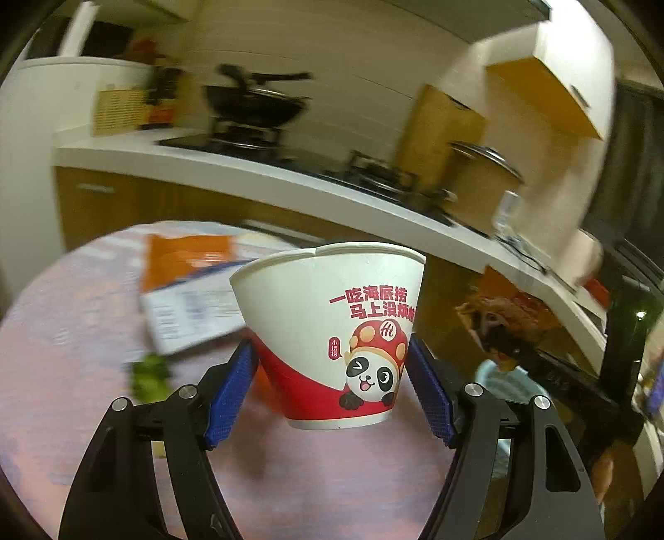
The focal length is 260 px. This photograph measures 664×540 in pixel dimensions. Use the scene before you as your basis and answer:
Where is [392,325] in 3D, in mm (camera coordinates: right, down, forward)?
(24, 20, 97)

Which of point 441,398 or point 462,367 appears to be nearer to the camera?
point 441,398

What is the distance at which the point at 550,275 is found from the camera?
2.310ft

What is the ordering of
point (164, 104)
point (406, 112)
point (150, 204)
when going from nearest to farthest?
point (150, 204) → point (164, 104) → point (406, 112)

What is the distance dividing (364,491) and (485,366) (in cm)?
38.4

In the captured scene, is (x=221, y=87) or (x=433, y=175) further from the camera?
(x=433, y=175)

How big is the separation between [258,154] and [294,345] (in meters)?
0.538

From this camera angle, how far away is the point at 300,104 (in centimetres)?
54.3

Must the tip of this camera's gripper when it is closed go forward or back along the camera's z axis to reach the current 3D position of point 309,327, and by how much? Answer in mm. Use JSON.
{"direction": "back", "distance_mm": 39}

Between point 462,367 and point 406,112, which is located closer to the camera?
point 462,367

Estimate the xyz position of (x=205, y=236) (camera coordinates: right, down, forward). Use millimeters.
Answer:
(-140, -44, 257)

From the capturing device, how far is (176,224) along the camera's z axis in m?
0.371

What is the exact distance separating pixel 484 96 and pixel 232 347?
4.038 ft

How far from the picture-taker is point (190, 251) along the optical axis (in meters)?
0.236

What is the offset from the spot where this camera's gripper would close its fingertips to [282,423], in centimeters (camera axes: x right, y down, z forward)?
(-4.3, 9.5, 6.4)

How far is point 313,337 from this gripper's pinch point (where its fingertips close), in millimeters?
42

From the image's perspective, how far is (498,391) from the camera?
0.475 metres

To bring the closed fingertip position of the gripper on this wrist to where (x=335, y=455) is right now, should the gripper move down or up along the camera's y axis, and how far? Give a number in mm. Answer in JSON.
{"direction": "down", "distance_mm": 122}

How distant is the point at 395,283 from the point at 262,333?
0.057 m

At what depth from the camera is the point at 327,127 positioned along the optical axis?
84.8 centimetres

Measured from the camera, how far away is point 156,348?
0.198 metres

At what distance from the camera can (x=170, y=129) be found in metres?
0.657

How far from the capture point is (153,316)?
0.175 meters

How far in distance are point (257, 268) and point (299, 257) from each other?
0.018 m

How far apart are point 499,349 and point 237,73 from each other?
52.3 centimetres

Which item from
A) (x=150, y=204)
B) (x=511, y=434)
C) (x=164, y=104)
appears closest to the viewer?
(x=511, y=434)

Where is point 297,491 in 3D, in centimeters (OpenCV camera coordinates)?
(-2.7, 16.9, 14.6)
